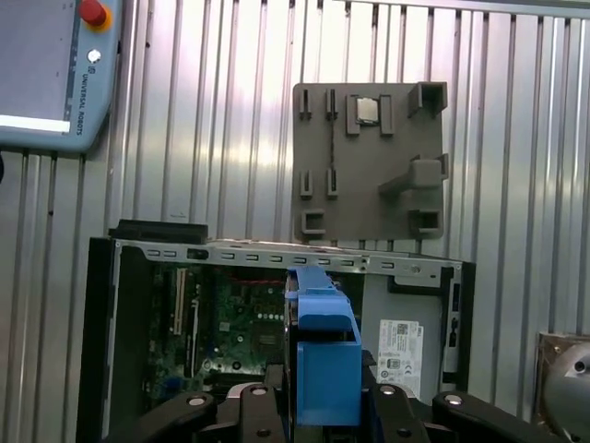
camera depth of point <283, 99>: 52 cm
point <150, 318> distance to camera: 49 cm
camera depth of point <55, 244>: 51 cm
point <55, 244> ↔ point <27, 215> distance: 6 cm
point <312, 31> camera range: 52 cm
